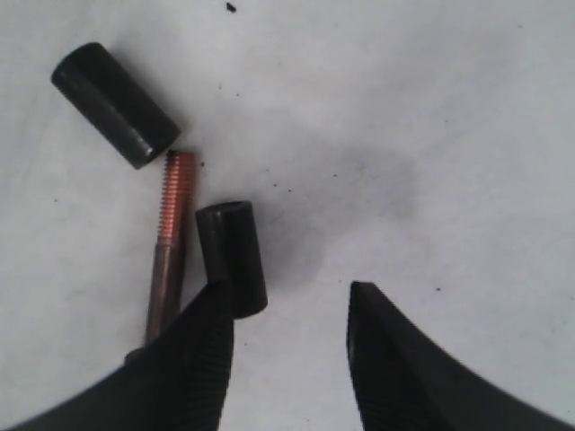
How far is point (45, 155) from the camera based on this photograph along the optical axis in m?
0.19

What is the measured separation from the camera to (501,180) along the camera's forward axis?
0.659 feet

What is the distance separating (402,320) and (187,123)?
0.14 metres

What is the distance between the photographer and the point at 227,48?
0.20m

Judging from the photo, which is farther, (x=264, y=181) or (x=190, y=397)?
(x=264, y=181)

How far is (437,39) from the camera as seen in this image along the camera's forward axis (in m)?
0.20

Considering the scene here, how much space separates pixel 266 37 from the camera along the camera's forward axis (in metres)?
0.20

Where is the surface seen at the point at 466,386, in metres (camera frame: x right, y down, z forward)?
(0.028, 0.030, 0.071)

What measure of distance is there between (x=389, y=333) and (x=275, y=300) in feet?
0.36

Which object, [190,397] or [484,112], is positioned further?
[484,112]

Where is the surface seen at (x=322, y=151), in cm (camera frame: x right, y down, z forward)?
(1.6, -2.0, 19.9)

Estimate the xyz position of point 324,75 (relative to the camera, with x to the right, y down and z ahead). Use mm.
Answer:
(17, -55, 202)

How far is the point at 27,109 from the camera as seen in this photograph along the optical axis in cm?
19.5

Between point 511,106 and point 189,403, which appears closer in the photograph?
point 189,403

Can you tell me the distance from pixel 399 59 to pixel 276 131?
0.215 feet

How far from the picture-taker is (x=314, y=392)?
19.0cm

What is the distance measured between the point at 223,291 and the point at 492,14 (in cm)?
18.3

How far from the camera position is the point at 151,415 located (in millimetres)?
62

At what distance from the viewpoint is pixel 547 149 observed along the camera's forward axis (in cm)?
20.3

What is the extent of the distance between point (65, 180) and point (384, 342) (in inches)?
6.35
